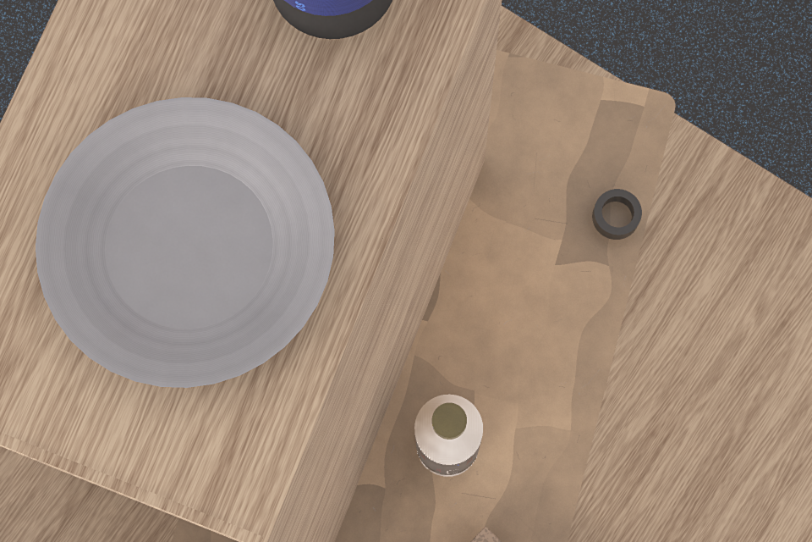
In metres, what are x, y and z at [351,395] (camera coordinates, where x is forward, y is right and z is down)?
(1.093, -0.040, 0.092)

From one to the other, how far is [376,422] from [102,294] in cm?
47.3

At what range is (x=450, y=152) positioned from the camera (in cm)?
115.0

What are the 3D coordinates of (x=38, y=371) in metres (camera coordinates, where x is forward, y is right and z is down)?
(0.959, -0.239, 0.065)

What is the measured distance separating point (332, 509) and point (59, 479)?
0.316 metres

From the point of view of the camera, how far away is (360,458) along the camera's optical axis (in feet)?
4.459

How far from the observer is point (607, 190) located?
1470 millimetres

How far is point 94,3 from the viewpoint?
1018 millimetres

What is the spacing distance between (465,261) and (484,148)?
0.379 ft

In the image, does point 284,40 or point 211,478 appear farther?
point 284,40

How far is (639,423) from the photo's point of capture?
143.6 centimetres

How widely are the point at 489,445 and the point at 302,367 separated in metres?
0.510

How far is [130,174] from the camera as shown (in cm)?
98.1

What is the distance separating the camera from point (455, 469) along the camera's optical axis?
136.9cm

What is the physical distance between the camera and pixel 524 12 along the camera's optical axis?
2.235 meters

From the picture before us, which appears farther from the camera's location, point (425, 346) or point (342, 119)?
point (425, 346)

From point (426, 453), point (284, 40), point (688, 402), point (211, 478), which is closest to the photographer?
point (211, 478)
